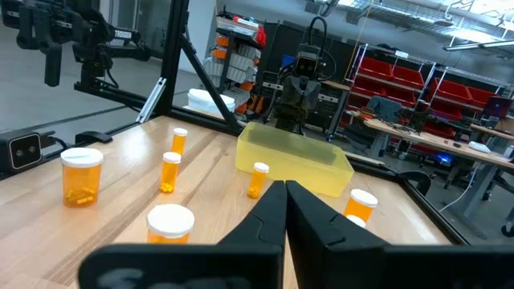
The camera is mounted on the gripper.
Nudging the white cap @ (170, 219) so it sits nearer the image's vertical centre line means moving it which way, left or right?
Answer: right
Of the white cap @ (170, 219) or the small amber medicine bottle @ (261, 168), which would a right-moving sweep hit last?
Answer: the small amber medicine bottle
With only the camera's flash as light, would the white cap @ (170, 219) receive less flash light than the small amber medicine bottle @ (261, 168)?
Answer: no
